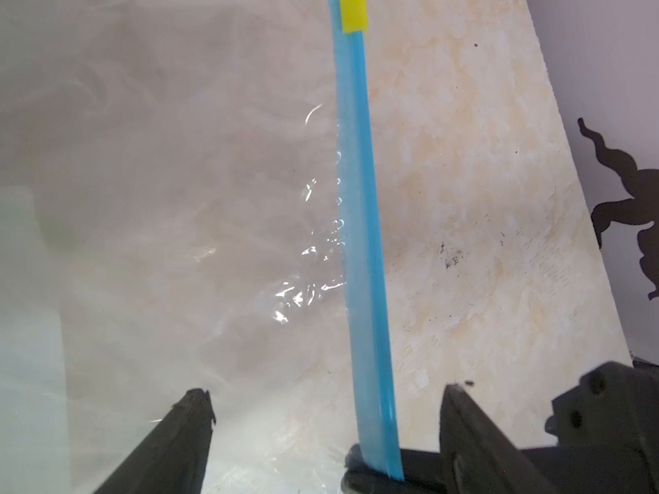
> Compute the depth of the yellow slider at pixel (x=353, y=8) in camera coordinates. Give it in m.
Maybe 0.115 metres.
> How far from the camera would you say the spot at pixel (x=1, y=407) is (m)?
About 0.158 metres.
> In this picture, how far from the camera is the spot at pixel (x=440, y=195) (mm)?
I'd estimate 310 millimetres.
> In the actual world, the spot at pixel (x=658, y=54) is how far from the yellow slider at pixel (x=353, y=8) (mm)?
That's roughly 481 millimetres.
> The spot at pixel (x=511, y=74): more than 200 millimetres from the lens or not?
Yep
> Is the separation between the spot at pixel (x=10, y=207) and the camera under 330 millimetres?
Yep
